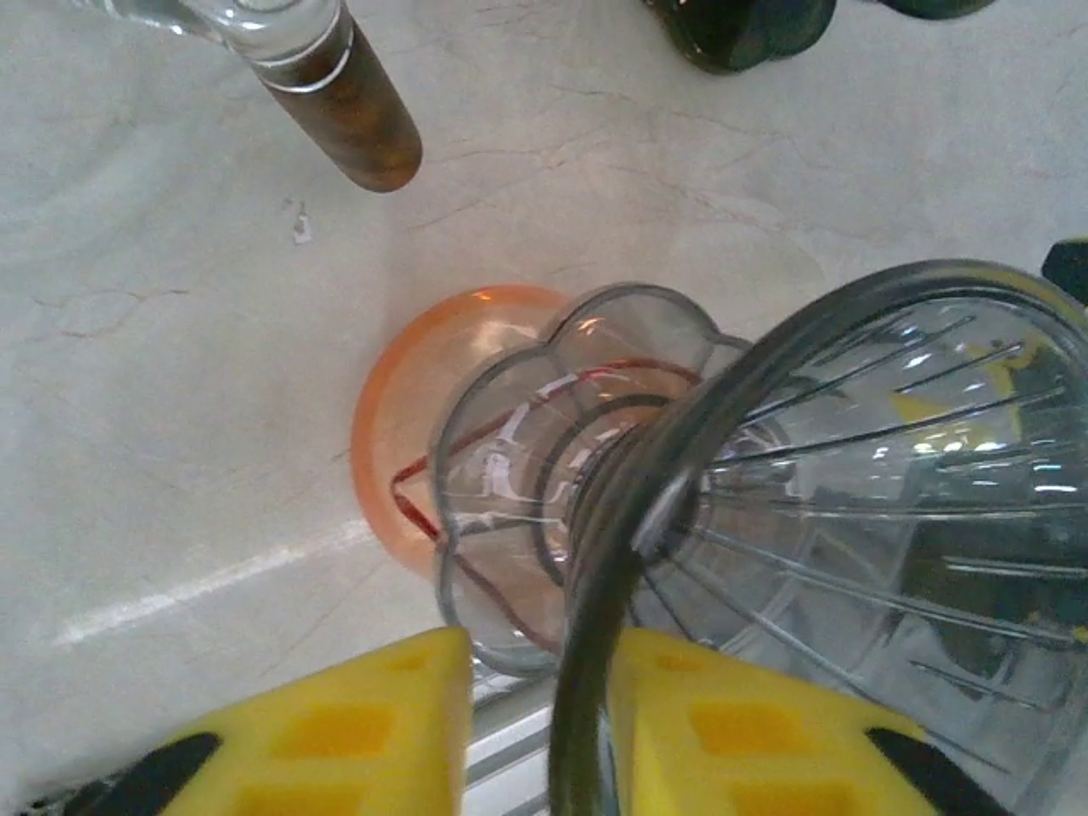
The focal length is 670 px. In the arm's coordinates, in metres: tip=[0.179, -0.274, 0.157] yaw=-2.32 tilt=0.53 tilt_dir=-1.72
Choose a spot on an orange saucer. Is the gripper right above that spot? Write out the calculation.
Orange saucer: pixel (402, 442)
Where the gripper would land: (349, 457)
Error right in the picture ~ 0.017 m
Error up in the picture ~ 0.004 m
Picture right, in the arm's axes = (cos(yaw), sin(yaw)) = (cos(-2.32), sin(-2.32)) = (-0.681, -0.732)
Picture up, in the arm's axes = (-sin(yaw), cos(yaw)) = (0.732, -0.681)
Move = error right * picture right + error up * picture up = 0.017 * (-0.681, -0.732) + 0.004 * (0.732, -0.681) = (-0.009, -0.015) m
Target = tip + move = (0.179, -0.274) + (-0.009, -0.015) = (0.170, -0.289) m
Distance to move = sqrt((-0.009)**2 + (-0.015)**2) = 0.017 m
Lined up (within 0.02 m)? 0.017 < 0.02, so yes
